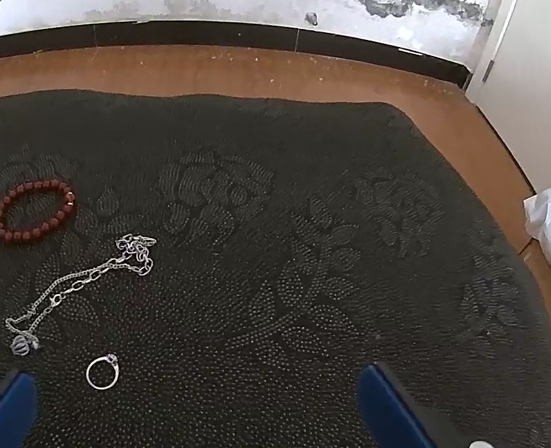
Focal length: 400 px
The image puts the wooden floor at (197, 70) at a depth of 129.6 cm.
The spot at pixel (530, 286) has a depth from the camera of 30.7 cm.
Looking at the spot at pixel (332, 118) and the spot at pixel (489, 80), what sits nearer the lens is the spot at pixel (332, 118).
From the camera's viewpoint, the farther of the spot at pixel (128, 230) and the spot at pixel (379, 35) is the spot at pixel (379, 35).
